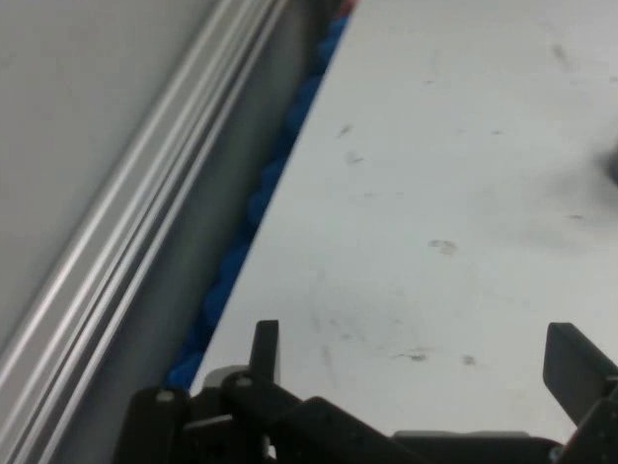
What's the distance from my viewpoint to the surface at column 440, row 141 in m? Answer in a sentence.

The z-distance from the camera to the surface at column 440, row 141 is 0.531 metres.

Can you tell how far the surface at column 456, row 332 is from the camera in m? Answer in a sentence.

In camera coordinates, the surface at column 456, row 332 has a depth of 0.429 metres.

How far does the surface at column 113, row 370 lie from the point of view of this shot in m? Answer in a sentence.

Relative to the camera, the surface at column 113, row 370 sits at a depth of 0.603 metres.

